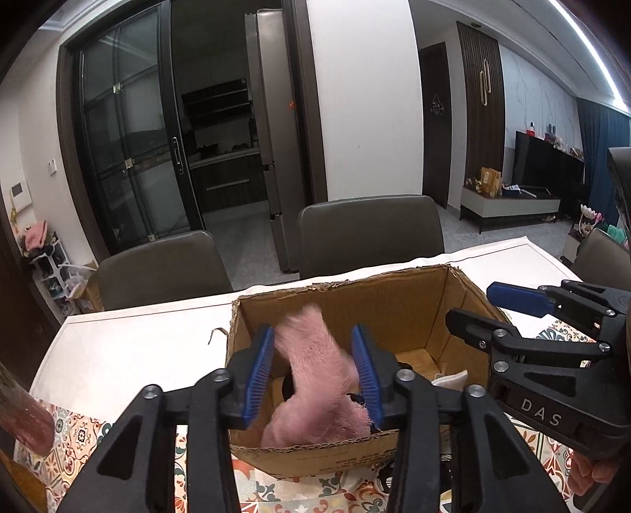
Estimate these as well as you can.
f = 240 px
depth reading for the spot at pixel column 187, row 131: 2.6 m
larger camera distance the spot at pixel column 427, row 90 or the spot at pixel column 391, row 420: the spot at pixel column 427, row 90
depth gap the spot at pixel column 451, row 195 vs the spot at pixel column 340, row 107: 1.4 m
